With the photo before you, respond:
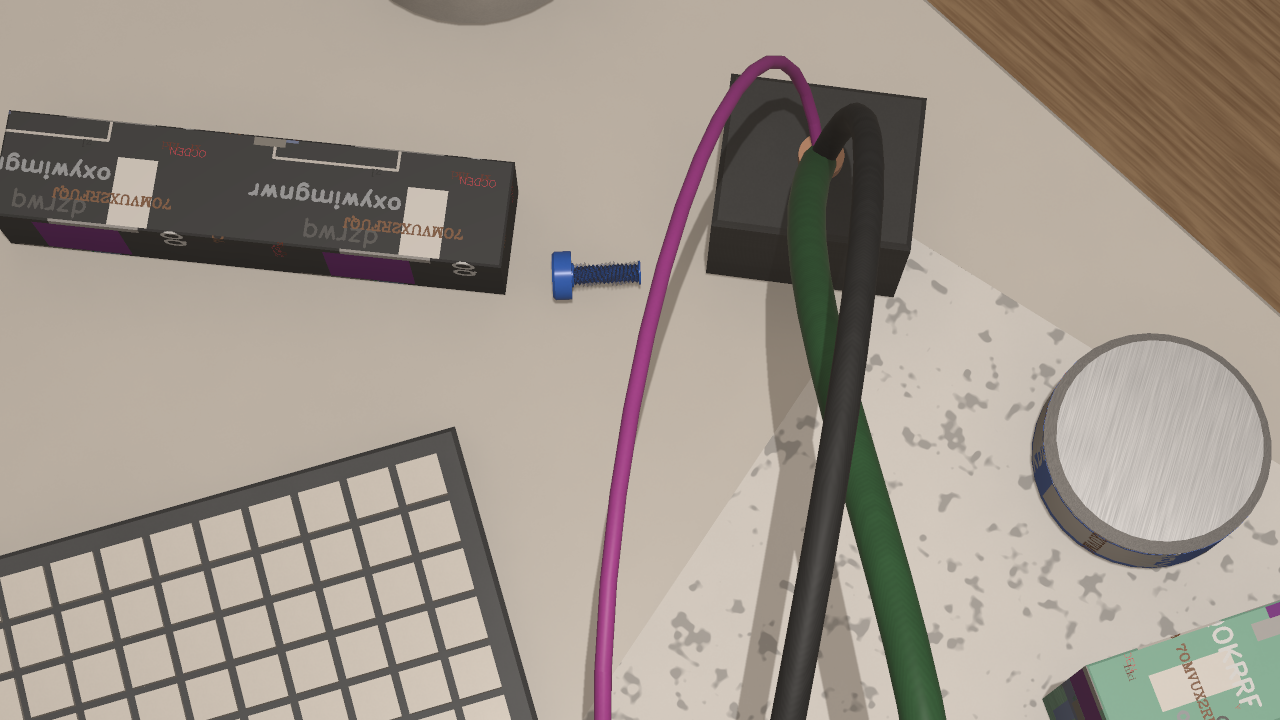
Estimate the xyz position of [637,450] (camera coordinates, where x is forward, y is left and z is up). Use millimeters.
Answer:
(891, 1, -35)

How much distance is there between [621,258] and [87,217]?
0.677 ft

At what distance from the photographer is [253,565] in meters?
0.860

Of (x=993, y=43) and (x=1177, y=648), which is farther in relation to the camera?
(x=993, y=43)

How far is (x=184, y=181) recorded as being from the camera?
88.3 centimetres

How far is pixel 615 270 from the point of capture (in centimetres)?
89.7

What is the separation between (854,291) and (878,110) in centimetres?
21.1

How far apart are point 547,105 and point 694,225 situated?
0.256 feet

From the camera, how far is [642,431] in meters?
0.893

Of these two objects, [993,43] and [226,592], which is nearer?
[226,592]

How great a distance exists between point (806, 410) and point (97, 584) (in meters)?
0.276

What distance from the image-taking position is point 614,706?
86.3 cm

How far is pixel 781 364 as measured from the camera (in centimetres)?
90.1

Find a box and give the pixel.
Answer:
(257, 202)

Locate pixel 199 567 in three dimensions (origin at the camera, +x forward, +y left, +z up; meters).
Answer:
(0.863, 0.165, -0.078)

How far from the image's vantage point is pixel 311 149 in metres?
0.887

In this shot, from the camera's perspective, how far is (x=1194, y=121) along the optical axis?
62.26 inches

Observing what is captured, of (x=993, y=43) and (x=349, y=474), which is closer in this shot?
(x=349, y=474)
